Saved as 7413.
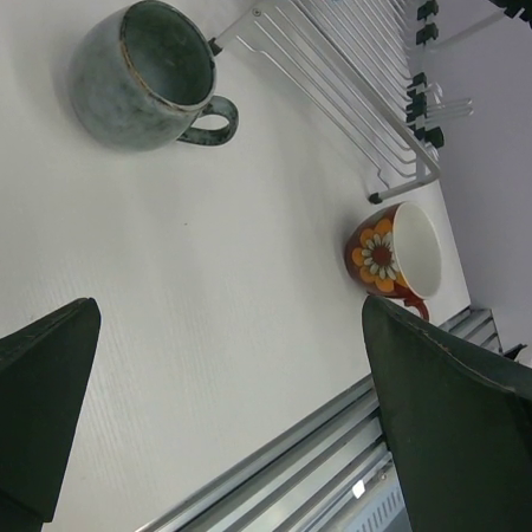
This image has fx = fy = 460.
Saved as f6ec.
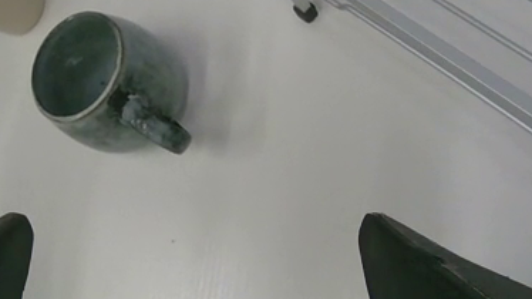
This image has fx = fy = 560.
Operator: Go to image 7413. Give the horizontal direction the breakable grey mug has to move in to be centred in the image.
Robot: Right
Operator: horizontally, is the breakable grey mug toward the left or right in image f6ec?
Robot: Left
